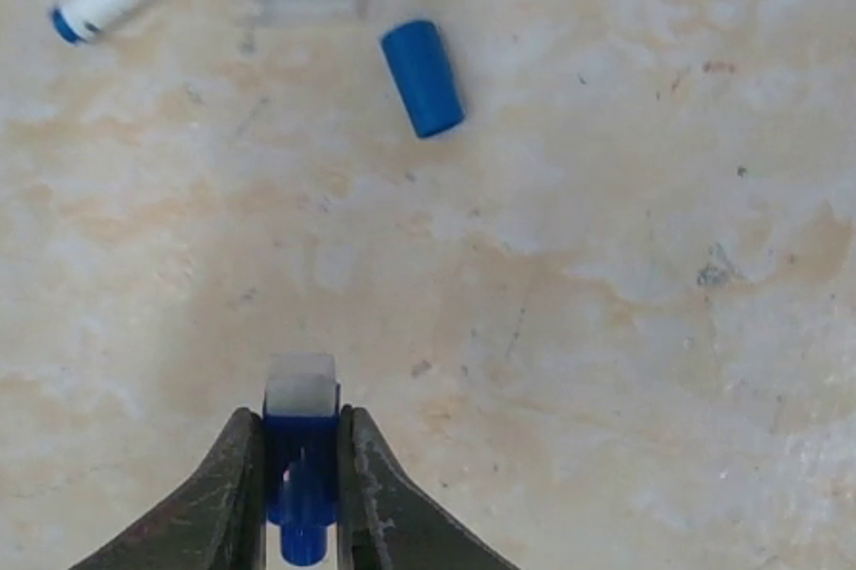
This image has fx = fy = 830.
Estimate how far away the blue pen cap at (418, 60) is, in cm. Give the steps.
True span ~ 3.2 cm
Endpoints: (404, 23), (444, 131)
Span in the image = sqrt((444 - 404)**2 + (131 - 23)**2) = 115 px
Depth = focal length * true span / span in the image = 830 * 3.2 / 115 = 23.1 cm
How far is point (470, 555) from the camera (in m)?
0.084
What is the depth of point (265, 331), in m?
0.268
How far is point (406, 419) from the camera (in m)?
0.256
